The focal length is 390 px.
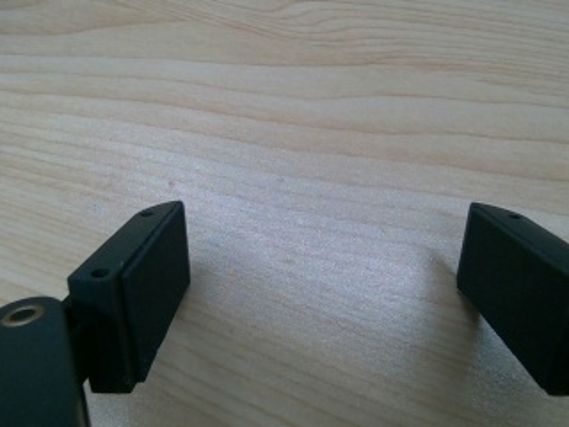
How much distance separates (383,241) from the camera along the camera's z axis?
106 millimetres

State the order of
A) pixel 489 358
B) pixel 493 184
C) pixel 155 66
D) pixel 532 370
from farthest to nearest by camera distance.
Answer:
pixel 155 66
pixel 493 184
pixel 489 358
pixel 532 370

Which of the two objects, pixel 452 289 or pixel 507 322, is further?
pixel 452 289

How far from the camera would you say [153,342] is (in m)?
0.070

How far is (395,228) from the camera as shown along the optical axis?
0.352ft

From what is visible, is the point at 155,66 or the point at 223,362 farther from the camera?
the point at 155,66

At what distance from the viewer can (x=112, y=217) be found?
0.111 metres

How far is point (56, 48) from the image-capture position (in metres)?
0.145

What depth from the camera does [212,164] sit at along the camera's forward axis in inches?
4.68

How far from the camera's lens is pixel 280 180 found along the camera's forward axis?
116 mm

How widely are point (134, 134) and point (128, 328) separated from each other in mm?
80

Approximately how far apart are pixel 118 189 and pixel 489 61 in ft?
0.446

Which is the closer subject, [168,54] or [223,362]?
[223,362]

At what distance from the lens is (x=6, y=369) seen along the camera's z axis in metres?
0.048

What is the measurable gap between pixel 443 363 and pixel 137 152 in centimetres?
10.5

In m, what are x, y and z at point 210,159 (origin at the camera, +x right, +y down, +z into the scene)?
(-0.023, -0.017, 0.120)

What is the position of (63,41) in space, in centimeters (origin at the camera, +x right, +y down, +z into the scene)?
(-8.4, -6.5, 14.7)

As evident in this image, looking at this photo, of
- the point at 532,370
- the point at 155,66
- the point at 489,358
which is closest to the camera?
the point at 532,370

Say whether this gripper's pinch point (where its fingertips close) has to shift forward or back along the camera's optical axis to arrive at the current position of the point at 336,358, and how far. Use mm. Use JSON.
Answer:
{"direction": "back", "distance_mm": 21}

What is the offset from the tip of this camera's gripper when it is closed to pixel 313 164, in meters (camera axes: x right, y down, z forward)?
(-0.002, -0.024, 0.006)

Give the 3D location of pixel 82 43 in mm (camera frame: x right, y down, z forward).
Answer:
(-76, -64, 146)

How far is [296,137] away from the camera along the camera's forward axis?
0.405 ft

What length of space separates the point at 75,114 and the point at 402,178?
109mm

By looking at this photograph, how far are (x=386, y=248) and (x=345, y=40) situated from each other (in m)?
0.085

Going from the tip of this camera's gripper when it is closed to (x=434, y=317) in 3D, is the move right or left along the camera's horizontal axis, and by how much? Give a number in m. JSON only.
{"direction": "right", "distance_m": 0.026}

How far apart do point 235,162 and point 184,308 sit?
46mm

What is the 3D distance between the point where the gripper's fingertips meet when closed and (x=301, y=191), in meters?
0.016
